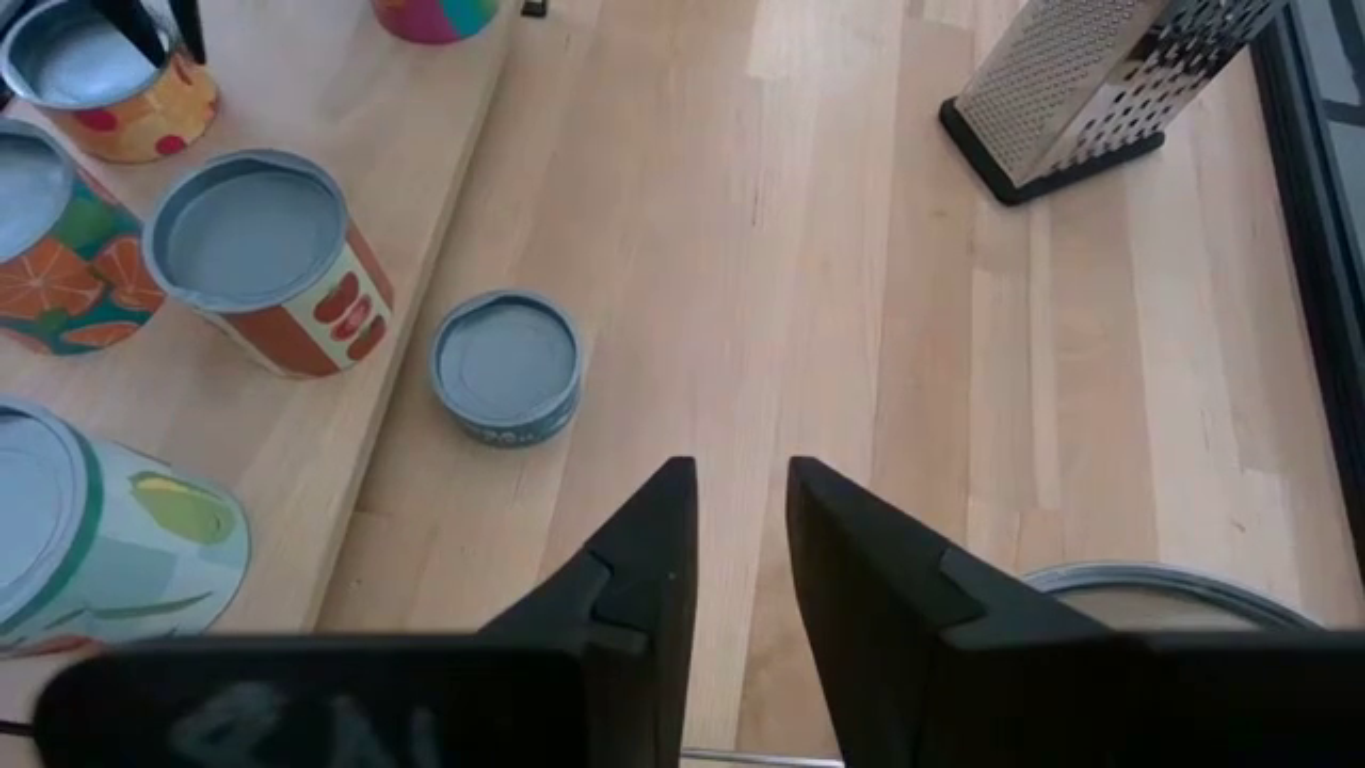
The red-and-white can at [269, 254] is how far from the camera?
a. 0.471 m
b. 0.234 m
b
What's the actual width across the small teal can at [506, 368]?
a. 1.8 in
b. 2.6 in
b
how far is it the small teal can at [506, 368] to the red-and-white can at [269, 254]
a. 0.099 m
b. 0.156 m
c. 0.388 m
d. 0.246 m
a
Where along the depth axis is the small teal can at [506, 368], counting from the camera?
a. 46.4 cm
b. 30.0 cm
b
